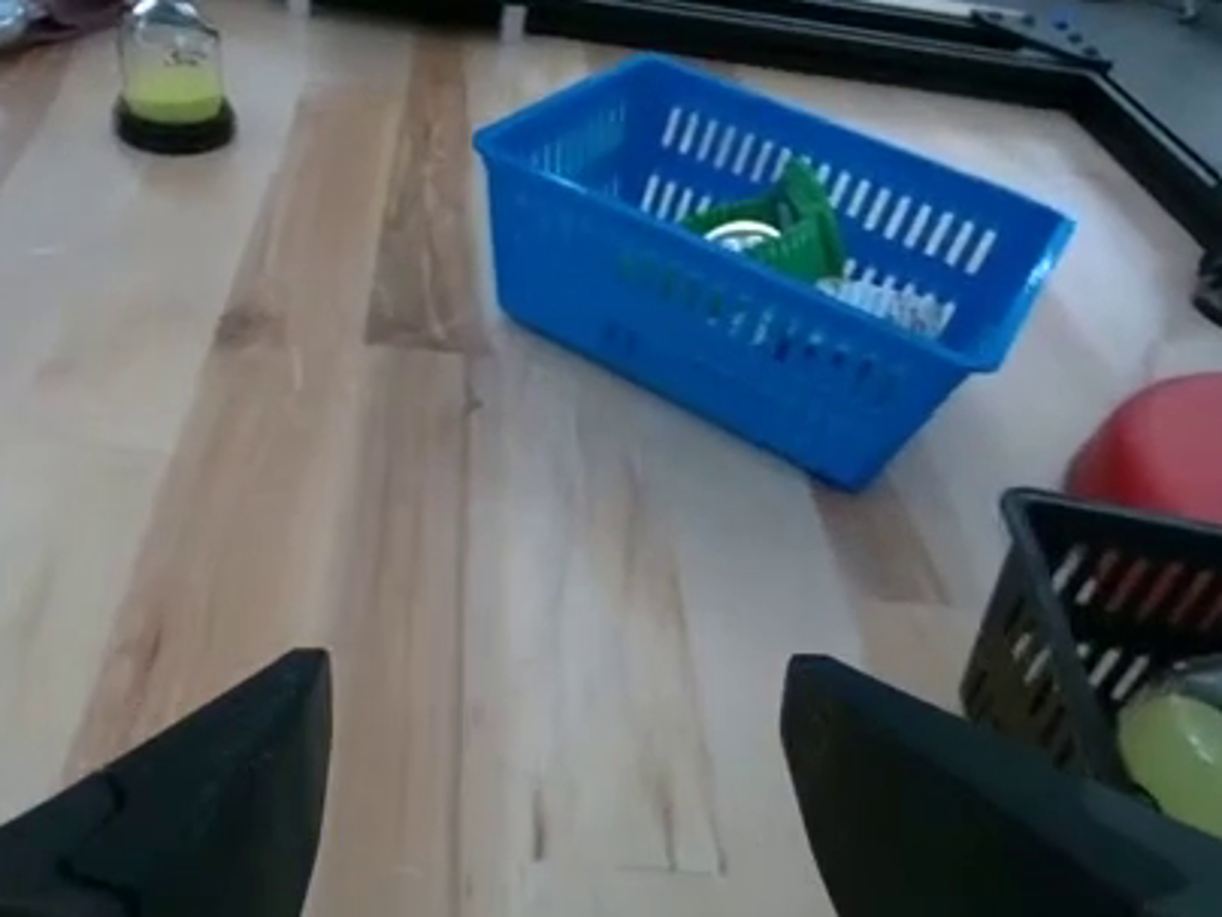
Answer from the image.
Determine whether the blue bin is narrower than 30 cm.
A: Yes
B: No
A
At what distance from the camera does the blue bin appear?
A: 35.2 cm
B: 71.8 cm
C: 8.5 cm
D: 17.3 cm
A
